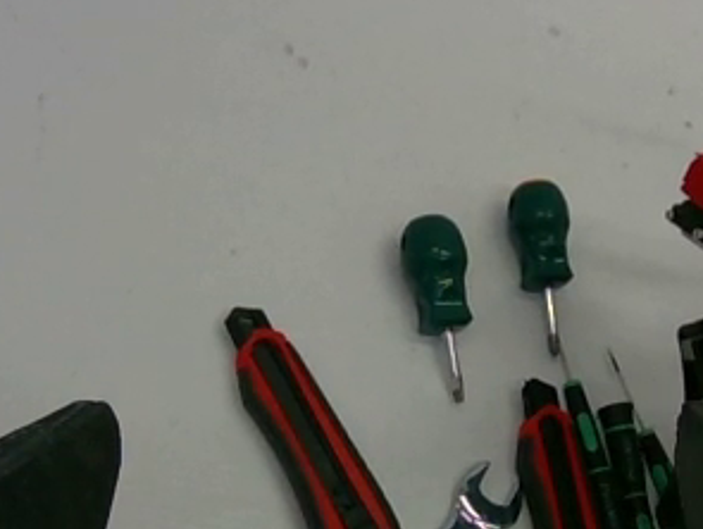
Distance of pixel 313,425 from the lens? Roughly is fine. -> 41 centimetres
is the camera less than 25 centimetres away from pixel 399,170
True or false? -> false
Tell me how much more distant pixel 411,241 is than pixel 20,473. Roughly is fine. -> 35 centimetres
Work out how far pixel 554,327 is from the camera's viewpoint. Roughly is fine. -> 49 centimetres
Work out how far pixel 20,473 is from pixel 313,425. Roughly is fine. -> 30 centimetres
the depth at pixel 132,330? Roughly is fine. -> 43 centimetres
